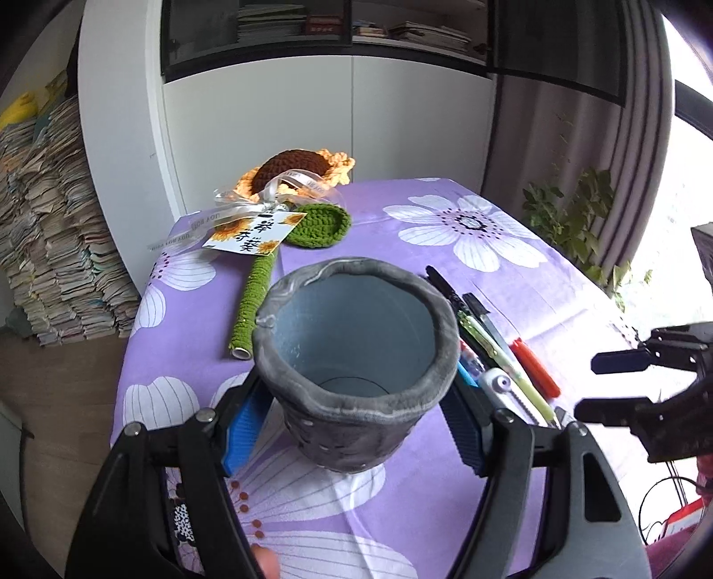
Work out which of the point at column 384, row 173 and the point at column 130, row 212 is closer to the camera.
The point at column 130, row 212

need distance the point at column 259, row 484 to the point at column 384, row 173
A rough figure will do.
86 cm

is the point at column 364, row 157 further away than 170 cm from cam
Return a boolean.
False

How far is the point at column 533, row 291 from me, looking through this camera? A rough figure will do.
28 cm

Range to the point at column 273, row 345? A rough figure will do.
8 cm

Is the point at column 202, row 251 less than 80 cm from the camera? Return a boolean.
True

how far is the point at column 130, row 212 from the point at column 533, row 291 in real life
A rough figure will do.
91 cm

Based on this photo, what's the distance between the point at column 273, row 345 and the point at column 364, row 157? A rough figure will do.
80 cm

